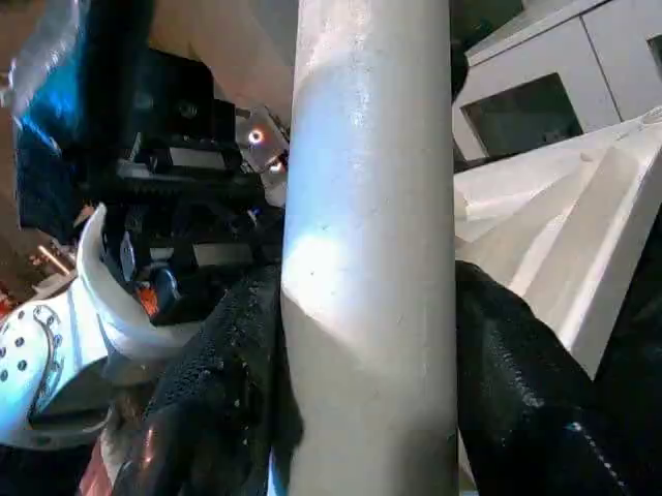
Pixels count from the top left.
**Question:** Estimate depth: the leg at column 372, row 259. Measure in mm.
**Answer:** 79mm

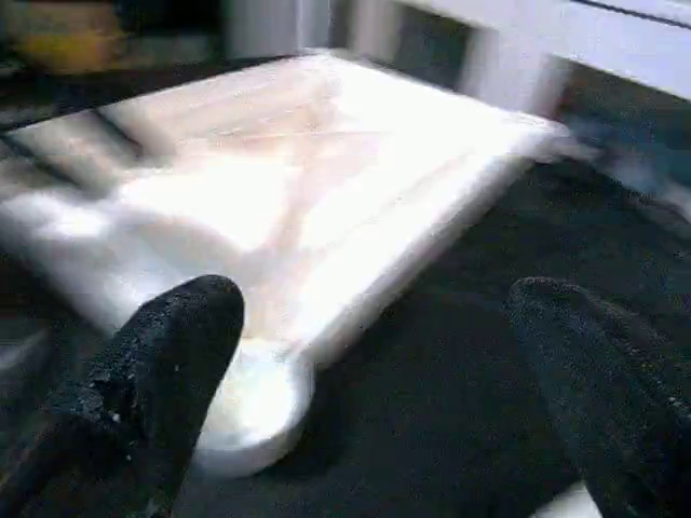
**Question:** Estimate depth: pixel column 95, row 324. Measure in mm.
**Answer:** 289mm

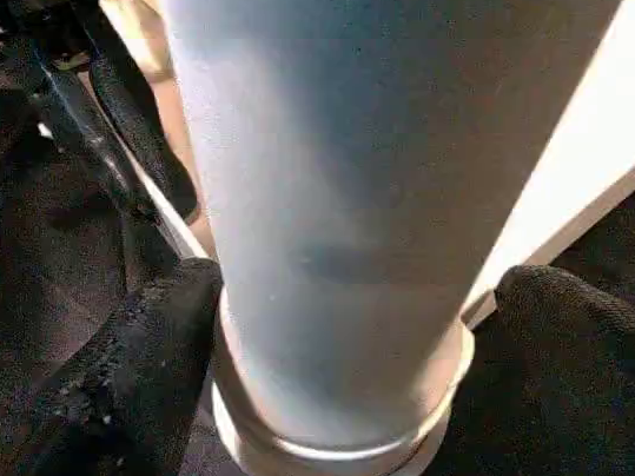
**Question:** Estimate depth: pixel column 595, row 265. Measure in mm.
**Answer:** 207mm

